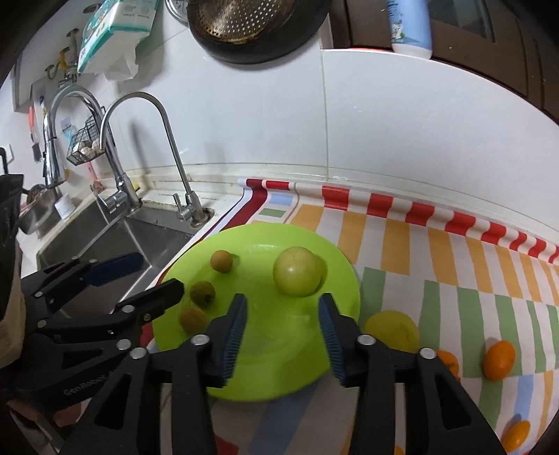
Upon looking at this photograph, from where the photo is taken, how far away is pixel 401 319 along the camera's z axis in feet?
0.47

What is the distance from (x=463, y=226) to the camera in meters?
0.25

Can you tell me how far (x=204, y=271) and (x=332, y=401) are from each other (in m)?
0.20

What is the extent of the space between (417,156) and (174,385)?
0.34 meters

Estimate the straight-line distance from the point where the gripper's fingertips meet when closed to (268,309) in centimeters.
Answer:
9.0

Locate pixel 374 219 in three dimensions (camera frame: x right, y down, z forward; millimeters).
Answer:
(139, -32, 306)

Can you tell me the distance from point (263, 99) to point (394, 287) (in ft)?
1.05

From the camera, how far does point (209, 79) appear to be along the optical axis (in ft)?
0.92

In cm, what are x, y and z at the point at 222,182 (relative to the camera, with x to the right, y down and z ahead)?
(-12.1, -11.7, 41.1)

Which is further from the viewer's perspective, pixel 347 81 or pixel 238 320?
pixel 347 81

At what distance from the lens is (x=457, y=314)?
169 mm

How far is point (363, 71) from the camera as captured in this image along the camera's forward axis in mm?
200

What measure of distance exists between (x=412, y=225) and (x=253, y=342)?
0.28 metres

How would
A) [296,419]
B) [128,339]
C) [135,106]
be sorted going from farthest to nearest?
[135,106]
[296,419]
[128,339]

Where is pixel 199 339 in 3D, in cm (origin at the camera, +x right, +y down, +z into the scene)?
(-3.3, 3.9, 7.4)

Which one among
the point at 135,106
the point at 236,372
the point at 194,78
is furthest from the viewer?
the point at 135,106

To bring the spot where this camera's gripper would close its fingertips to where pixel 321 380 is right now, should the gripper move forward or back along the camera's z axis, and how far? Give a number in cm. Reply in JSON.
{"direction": "forward", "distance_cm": 2.4}

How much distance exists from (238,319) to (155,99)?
318 mm

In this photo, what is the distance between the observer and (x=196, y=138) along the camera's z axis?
378 mm

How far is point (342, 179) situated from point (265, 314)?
23.4 centimetres

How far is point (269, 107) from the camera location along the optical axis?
0.29m

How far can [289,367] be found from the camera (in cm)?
15.5

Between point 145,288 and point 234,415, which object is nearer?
point 234,415

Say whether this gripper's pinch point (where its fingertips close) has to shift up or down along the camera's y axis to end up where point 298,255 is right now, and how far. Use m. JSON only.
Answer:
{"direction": "up", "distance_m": 0.023}

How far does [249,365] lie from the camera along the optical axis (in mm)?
162

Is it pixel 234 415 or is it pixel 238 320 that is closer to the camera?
pixel 238 320

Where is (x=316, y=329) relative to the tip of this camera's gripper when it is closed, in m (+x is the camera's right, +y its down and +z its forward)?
(0.029, 0.044, 0.053)
